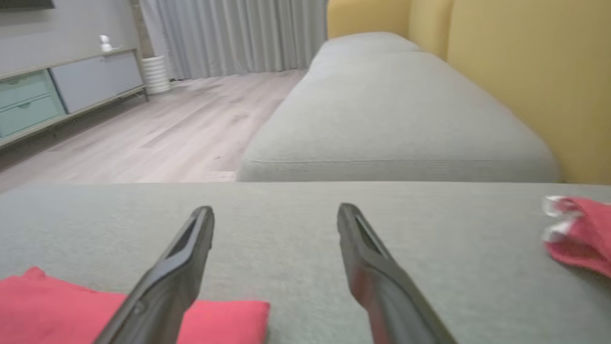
Q: Give a pixel on any garment, and its distance along the optical axis in centimetres.
A: <58, 322>, 17 cm
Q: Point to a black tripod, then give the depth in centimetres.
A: This image doesn't seem to have a black tripod in it.
